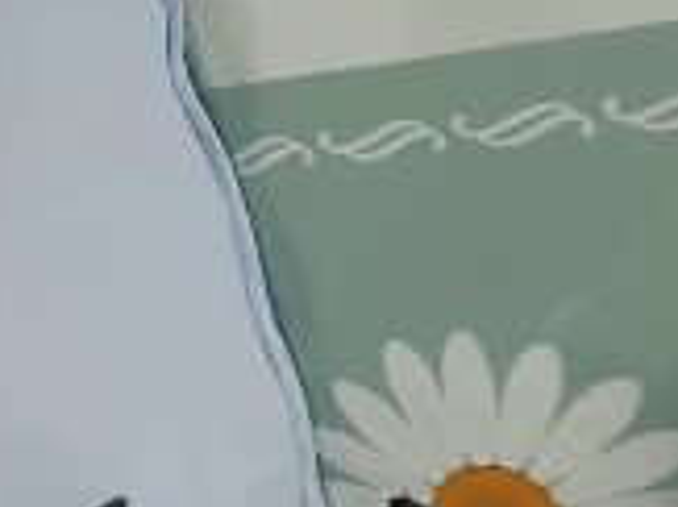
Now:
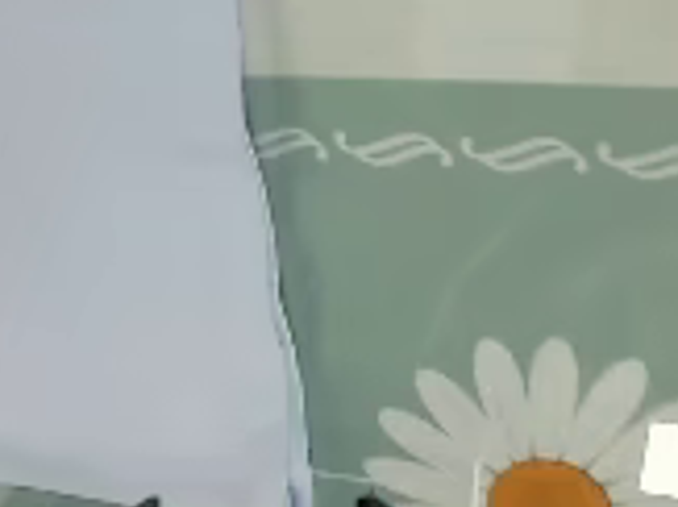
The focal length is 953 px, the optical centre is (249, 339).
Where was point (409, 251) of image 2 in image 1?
[295, 256]
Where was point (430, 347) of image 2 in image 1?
[338, 355]
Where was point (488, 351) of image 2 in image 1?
[396, 353]
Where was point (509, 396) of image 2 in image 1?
[428, 400]
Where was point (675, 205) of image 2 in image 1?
[544, 170]
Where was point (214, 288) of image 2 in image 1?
[125, 320]
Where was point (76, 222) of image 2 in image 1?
out of view
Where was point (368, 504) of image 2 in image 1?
on the gripper
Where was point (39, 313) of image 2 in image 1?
out of view
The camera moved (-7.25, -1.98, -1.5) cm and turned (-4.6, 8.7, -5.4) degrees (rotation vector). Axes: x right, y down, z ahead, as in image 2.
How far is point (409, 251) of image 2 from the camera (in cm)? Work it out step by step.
Match in image 1: (295, 256)
Lens distortion: small
With the camera's turn undone = (295, 256) rotated by (4.6, -8.7, 5.4) degrees = (161, 176)
Disparity in x = 161 - 409 = -248 px
Pixels from centre = 161 - 249 = -88 px
Depth = (focal length * move right - pixels from centre * move ahead) / disparity = (953 * (-7.25) - (-88) * (-1.5)) / (-248) = (-6909.25 - 132) / (-248) = -7041.25 / (-248) = 28.4 cm
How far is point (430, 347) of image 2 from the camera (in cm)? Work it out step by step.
Match in image 1: (338, 355)
Lens distortion: small
With the camera's turn undone = (338, 355) rotated by (4.6, -8.7, 5.4) degrees = (195, 280)
Disparity in x = 195 - 430 = -235 px
Pixels from centre = 195 - 249 = -54 px
Depth = (focal length * move right - pixels from centre * move ahead) / disparity = (953 * (-7.25) - (-54) * (-1.5)) / (-235) = (-6909.25 - 81) / (-235) = -6990.25 / (-235) = 29.7 cm
